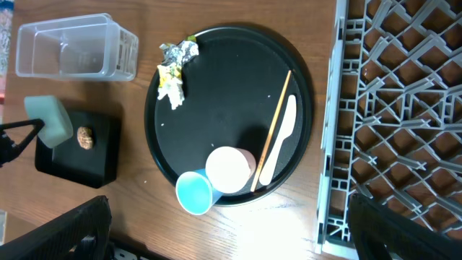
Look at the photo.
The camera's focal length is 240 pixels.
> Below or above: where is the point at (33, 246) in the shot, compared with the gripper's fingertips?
below
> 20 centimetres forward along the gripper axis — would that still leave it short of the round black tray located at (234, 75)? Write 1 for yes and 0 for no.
1
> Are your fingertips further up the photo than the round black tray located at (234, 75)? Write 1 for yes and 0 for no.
0
